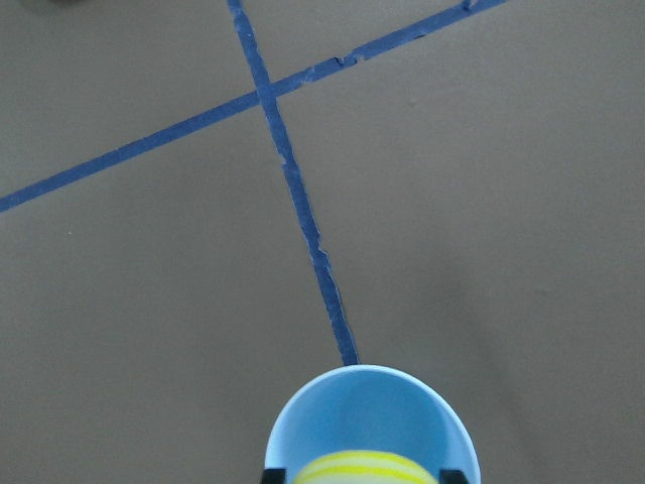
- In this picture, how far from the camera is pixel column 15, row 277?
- About 31.2 centimeters.
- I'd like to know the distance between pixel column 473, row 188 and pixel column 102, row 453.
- Roughly 27.0 centimeters.
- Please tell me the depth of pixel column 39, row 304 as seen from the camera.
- I'd say 30.5 centimeters.
